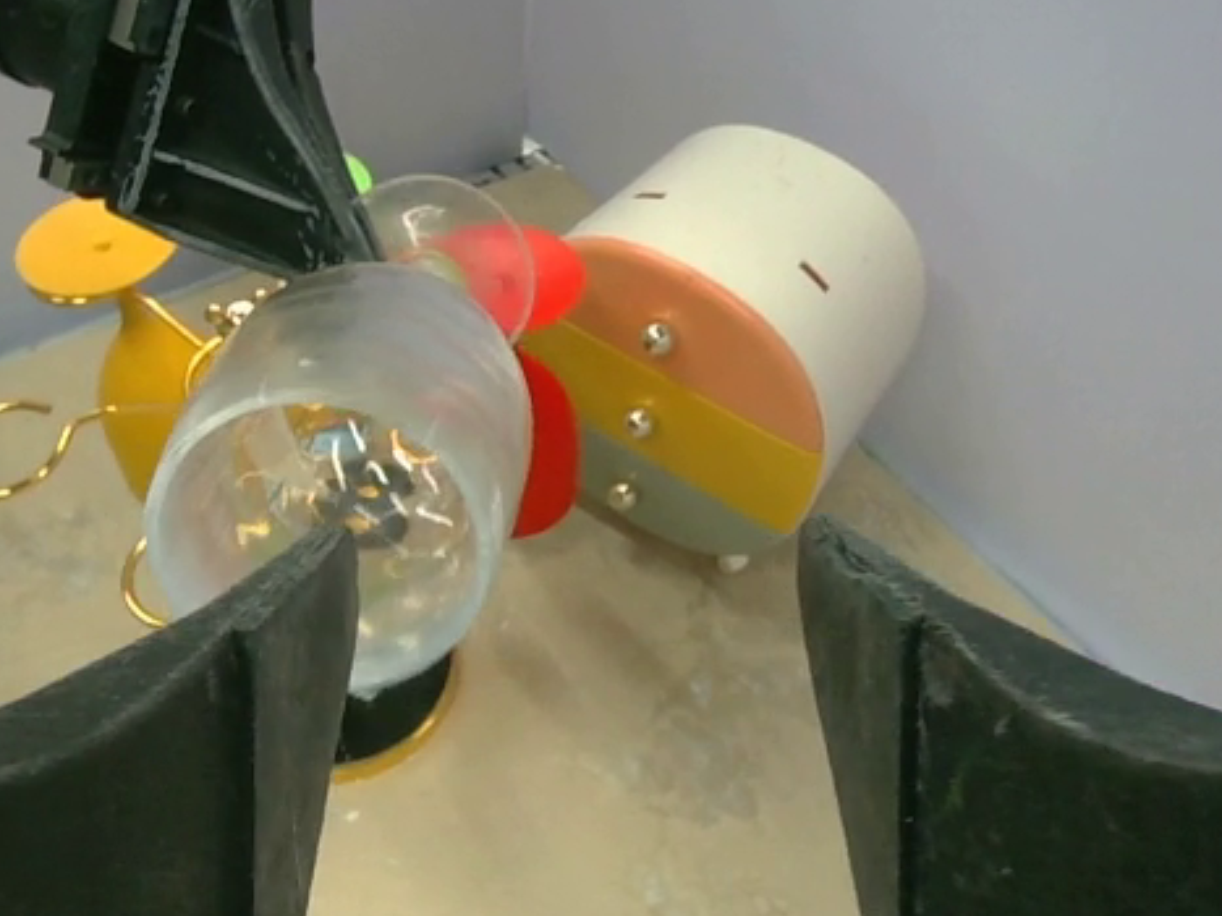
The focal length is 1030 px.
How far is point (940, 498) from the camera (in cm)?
80.9
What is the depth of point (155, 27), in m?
0.29
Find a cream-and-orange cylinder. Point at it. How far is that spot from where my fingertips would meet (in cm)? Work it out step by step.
Where the fingertips would meet: pixel (574, 531), depth: about 15.0 cm
Cream-and-orange cylinder: pixel (741, 328), depth: about 57.3 cm
Ahead = object depth - fingertip depth = 57.3 - 15.0 = 42.3 cm
Right of the fingertips: about 9.0 cm
Down from the fingertips: about -6.8 cm
Straight-line distance = sqrt(ahead^2 + right^2 + down^2) = sqrt(42.3^2 + 9.0^2 + (-6.8)^2) = 43.8 cm
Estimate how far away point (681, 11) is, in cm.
82.4
